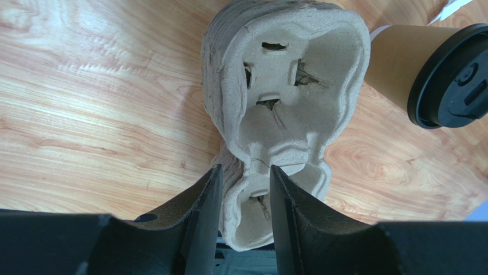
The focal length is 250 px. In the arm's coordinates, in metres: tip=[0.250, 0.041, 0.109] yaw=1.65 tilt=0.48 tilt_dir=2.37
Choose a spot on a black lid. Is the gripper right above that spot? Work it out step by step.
Black lid: pixel (448, 99)
Going straight down, the gripper lands at: (235, 152)
Gap right in the image ~ 0.170 m
Gap up in the image ~ 0.021 m
Image right, in the arm's axes = (cos(yaw), sin(yaw)) = (cos(1.65), sin(1.65)) = (-0.079, 0.997)
Image up, in the arm's axes = (-sin(yaw), cos(yaw)) = (-0.997, -0.079)
Move = gap right * image right + gap up * image up = 0.170 * (-0.079, 0.997) + 0.021 * (-0.997, -0.079) = (-0.034, 0.168) m
Target = tip + move = (0.250, 0.041) + (-0.034, 0.168) = (0.216, 0.209) m
Distance to move = sqrt((-0.034)**2 + 0.168**2) = 0.171 m
Lined up (within 0.02 m)? 0.171 >= 0.02, so no
